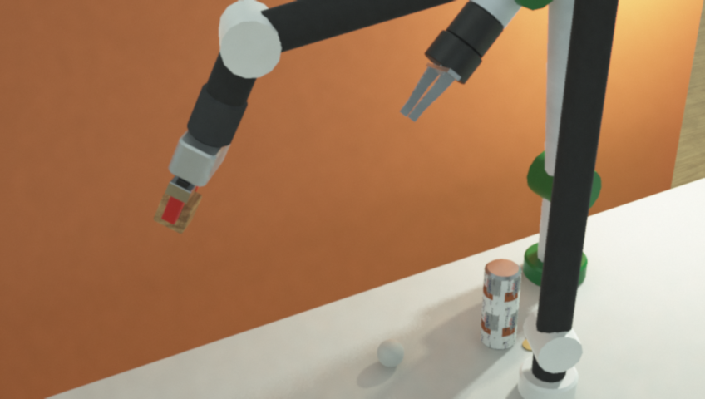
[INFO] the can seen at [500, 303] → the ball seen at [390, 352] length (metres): 0.2
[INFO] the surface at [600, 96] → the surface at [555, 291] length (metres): 0.3
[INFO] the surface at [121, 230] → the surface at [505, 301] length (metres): 0.6
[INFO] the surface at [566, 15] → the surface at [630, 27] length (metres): 0.6
